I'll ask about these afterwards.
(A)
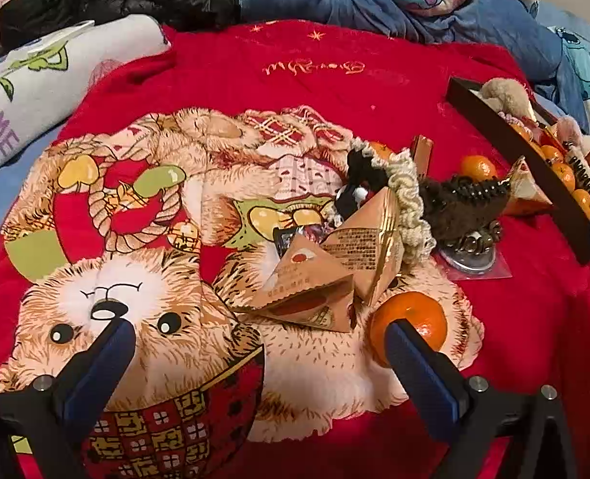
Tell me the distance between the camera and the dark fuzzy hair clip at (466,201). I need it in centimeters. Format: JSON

{"answer_cm": 15.8}

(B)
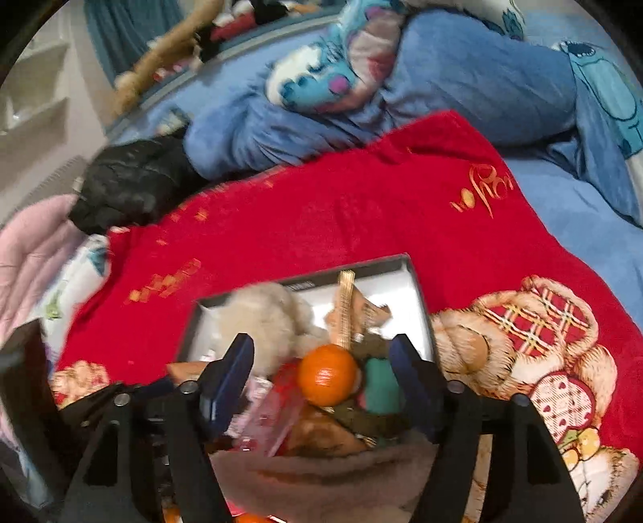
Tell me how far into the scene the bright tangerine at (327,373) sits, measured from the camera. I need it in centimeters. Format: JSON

{"answer_cm": 13.3}

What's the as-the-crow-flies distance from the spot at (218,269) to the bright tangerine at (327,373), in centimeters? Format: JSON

{"answer_cm": 25.2}

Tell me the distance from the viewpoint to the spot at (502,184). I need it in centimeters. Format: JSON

{"answer_cm": 22.3}

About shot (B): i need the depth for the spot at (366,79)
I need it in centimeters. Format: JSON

{"answer_cm": 34.3}

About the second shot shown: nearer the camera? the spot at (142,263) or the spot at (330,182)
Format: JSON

{"answer": "spot at (330,182)"}

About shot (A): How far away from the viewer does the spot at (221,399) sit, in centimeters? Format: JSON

{"answer_cm": 10.9}

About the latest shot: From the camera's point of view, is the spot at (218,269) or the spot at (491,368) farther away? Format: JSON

{"answer": "spot at (218,269)"}

